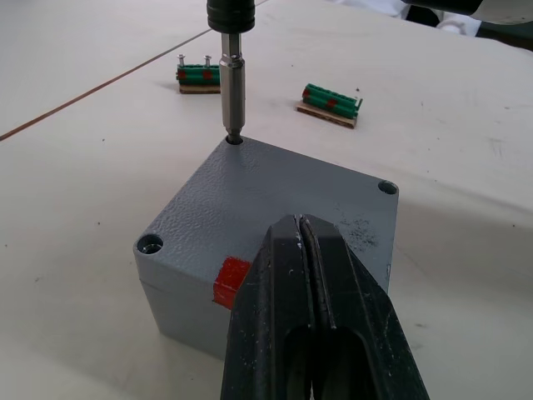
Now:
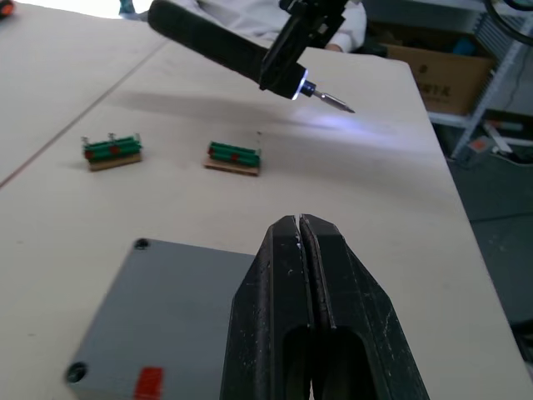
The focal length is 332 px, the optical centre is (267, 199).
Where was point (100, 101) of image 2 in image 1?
[198, 37]
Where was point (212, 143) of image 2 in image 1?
[309, 85]
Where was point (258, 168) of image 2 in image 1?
[355, 120]
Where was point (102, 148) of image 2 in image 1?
[196, 71]
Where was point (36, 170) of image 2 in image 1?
[128, 83]
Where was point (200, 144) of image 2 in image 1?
[297, 86]
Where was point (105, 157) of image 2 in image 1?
[196, 80]
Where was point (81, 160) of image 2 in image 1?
[172, 82]
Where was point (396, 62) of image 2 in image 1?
[523, 49]
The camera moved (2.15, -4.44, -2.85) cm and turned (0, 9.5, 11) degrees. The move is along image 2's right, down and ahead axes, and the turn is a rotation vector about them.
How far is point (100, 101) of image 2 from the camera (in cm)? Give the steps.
Match in image 1: (198, 37)
Lens distortion: small
With the camera's turn undone = (198, 37) rotated by (0, -9.5, -11) degrees = (106, 50)
Shift in y = 50 − 101 = -51 px
Pixels from centre = 50 − 199 = -149 px
Depth = (focal length × move down − pixels from centre × move ahead) / shift = (332 × (-4.44) − (-149) × (-2.85)) / (-51) = (-1474.08 − 424.65) / (-51) = -1898.73 / (-51) = 37.2 cm
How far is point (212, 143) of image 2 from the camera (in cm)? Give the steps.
Match in image 1: (309, 85)
Lens distortion: small
With the camera's turn undone = (309, 85) rotated by (0, -9.5, -11) degrees = (232, 85)
Shift in y = 85 − 143 = -58 px
Pixels from centre = 85 − 199 = -114 px
Depth = (focal length × move down − pixels from centre × move ahead) / shift = (332 × (-4.44) − (-114) × (-2.85)) / (-58) = (-1474.08 − 324.9) / (-58) = -1798.98 / (-58) = 31.0 cm
